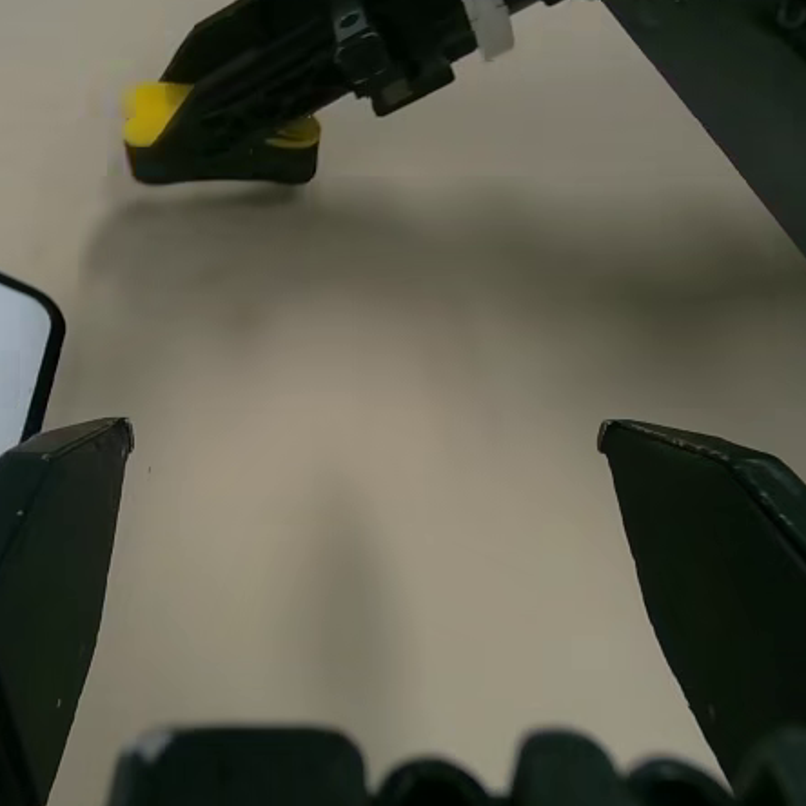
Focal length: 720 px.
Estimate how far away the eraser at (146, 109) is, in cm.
25.6
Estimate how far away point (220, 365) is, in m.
0.22
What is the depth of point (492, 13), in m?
0.19
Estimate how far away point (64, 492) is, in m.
0.08
